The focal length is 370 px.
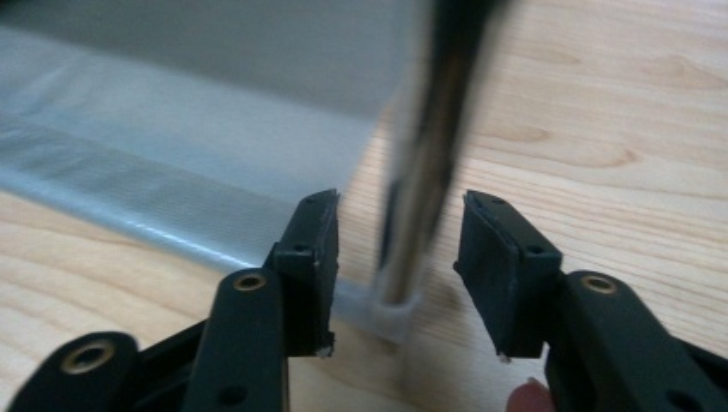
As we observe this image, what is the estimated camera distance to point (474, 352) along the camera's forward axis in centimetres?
10.6

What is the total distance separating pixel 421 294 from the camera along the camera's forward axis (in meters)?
0.115

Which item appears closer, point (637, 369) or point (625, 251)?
point (637, 369)

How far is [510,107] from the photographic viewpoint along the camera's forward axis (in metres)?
0.164

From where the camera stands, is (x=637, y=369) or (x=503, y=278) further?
(x=503, y=278)

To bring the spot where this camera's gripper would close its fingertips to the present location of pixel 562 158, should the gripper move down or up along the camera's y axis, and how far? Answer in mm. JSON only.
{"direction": "up", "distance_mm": 27}

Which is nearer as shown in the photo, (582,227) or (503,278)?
(503,278)

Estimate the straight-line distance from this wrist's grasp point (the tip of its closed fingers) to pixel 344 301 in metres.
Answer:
0.025

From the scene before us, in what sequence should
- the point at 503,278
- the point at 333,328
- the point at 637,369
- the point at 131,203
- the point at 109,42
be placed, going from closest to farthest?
1. the point at 637,369
2. the point at 503,278
3. the point at 333,328
4. the point at 131,203
5. the point at 109,42

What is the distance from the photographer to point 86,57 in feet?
0.578

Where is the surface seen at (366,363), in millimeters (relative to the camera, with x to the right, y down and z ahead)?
(1, 44, 104)

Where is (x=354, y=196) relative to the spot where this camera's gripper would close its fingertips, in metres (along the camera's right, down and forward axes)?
(-0.012, -0.012, 0.023)

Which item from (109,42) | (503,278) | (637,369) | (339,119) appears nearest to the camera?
(637,369)

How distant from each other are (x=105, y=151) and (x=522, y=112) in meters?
0.172

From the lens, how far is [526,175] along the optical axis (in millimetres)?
142

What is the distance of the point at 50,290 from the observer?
11.4cm

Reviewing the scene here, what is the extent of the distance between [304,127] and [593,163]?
0.381ft

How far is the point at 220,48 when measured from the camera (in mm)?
181

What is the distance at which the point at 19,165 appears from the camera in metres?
0.139

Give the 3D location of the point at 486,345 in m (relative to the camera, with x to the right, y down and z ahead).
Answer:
(0.036, 0.040, 0.107)

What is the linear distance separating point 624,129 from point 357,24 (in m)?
0.136

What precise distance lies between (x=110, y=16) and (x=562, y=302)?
0.799 ft

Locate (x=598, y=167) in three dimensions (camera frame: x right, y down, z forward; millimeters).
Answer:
(93, -16, 146)

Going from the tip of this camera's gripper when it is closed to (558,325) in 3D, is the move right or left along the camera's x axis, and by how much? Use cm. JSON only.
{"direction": "right", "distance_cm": 2.8}

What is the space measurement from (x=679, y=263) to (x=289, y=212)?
5.15 inches

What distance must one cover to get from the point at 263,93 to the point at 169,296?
0.306 ft

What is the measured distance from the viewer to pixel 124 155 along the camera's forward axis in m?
0.142
